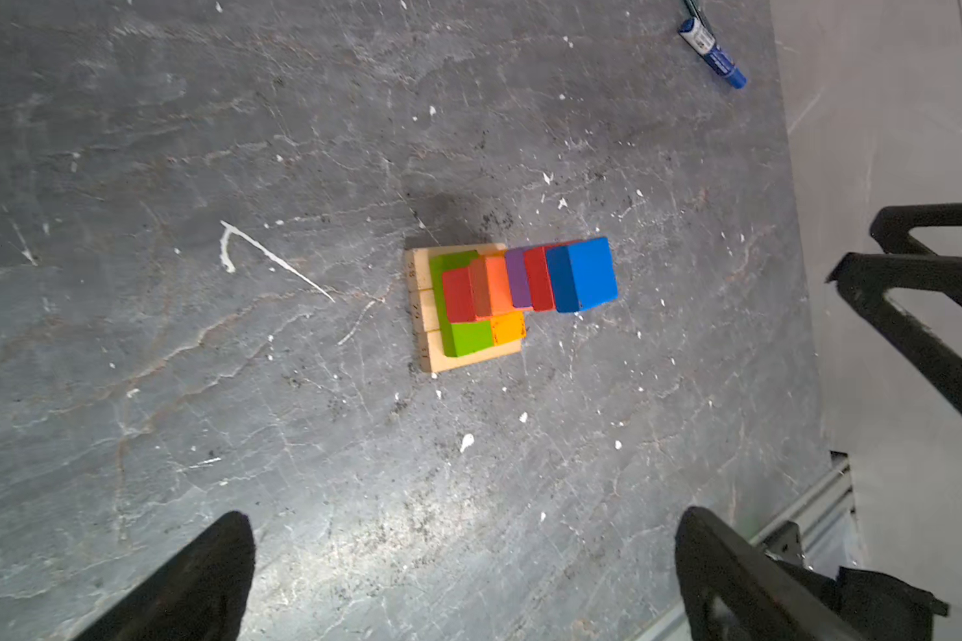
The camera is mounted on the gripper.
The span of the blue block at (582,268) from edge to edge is 3 cm.
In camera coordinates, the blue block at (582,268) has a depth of 20 cm.
